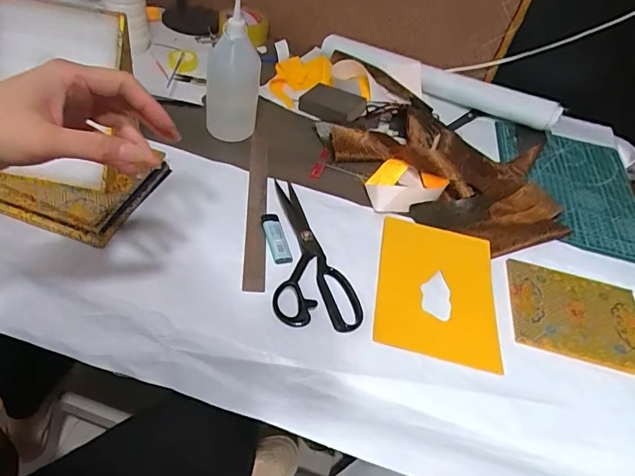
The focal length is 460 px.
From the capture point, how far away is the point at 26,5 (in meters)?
0.501

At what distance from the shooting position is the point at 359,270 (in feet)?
1.869

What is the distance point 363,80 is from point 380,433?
609 millimetres

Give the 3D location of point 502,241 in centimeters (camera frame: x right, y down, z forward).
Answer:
(25.1, 0.5, 65.1)

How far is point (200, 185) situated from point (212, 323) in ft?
0.770

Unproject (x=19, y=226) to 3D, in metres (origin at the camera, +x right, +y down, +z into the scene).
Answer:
(-0.368, -0.014, 0.533)

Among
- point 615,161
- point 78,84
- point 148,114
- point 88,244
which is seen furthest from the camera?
point 615,161

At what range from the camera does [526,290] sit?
1.956ft

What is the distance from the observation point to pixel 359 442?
1.568ft

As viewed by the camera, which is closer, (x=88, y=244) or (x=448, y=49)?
(x=88, y=244)

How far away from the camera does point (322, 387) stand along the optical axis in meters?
0.473

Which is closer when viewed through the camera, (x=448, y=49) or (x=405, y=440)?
(x=405, y=440)

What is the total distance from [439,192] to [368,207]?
0.107m

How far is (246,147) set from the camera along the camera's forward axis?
2.388 feet

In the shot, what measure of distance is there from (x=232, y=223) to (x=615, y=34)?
79.2 centimetres

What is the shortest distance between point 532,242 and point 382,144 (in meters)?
0.262

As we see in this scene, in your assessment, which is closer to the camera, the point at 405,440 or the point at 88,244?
the point at 405,440

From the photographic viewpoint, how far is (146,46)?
88.8 cm

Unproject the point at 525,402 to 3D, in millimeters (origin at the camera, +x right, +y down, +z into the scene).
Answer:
(212, 170, 492)

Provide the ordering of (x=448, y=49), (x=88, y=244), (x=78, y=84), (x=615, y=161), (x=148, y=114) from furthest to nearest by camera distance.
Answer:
(x=448, y=49)
(x=615, y=161)
(x=88, y=244)
(x=148, y=114)
(x=78, y=84)

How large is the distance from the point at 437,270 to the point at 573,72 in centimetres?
59.5

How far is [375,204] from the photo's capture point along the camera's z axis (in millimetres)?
643

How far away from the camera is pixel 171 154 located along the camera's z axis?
2.216 ft
